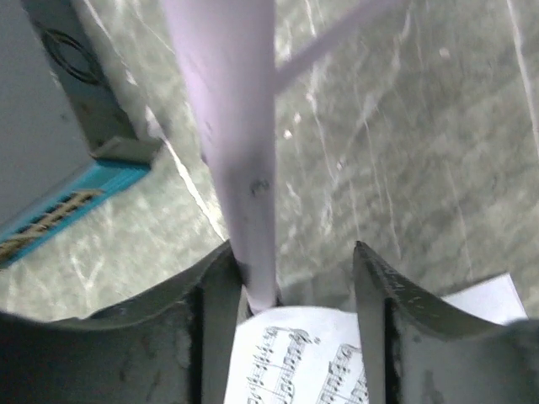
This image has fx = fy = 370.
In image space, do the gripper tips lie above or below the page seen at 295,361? above
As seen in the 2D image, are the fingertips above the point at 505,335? yes
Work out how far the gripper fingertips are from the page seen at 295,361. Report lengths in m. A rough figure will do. 0.09
